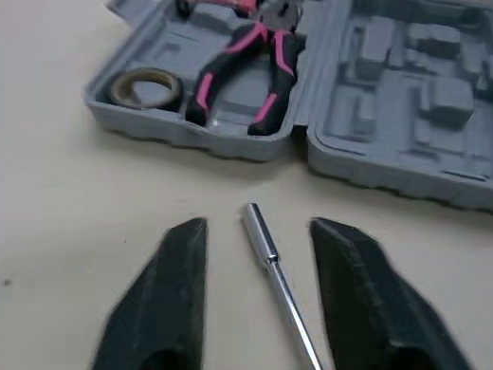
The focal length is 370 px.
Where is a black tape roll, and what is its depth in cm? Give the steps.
Location: (121, 94)
Endpoints: (110, 88), (182, 90)
Size in pixels = sqrt((182 - 110)^2 + (90 - 88)^2) = 72 px
Physical size ≈ 4.4 cm
Depth = focal length * physical size / size in pixels = 370 * 4.4 / 72 = 22.6 cm
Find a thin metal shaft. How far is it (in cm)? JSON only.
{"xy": [263, 244], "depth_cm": 17.3}
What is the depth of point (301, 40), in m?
0.244
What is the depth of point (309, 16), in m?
0.258
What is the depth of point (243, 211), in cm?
18.9
